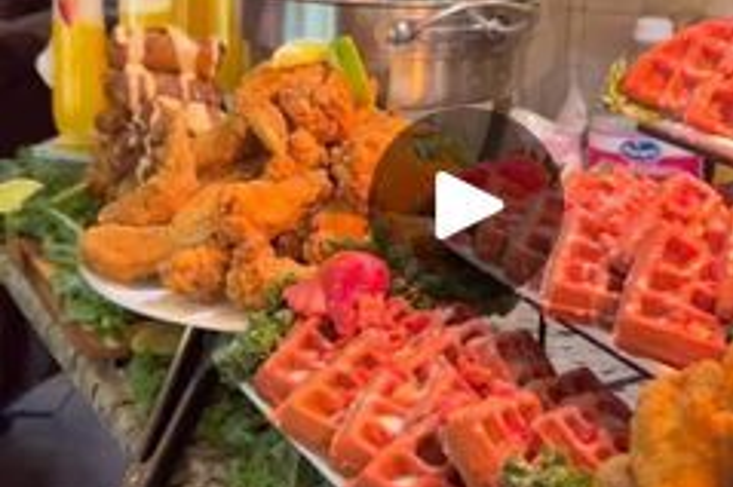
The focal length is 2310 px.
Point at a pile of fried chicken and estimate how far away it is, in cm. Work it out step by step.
Location: (243, 188)
Edge pixels: (99, 274), (381, 111)
Size in pixels = √((381 − 99)² + (274 − 111)²) = 326 px
True size ≈ 32.9 cm
Distance = focal length × true size ÷ size in pixels = 2310 × 32.9 ÷ 326 = 233.1 cm
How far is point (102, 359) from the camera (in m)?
2.473
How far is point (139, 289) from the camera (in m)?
2.296
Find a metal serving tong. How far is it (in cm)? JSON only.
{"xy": [167, 430], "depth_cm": 218.3}
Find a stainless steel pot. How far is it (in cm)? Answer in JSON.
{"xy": [397, 22], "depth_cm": 259.6}
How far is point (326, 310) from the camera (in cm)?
209.8
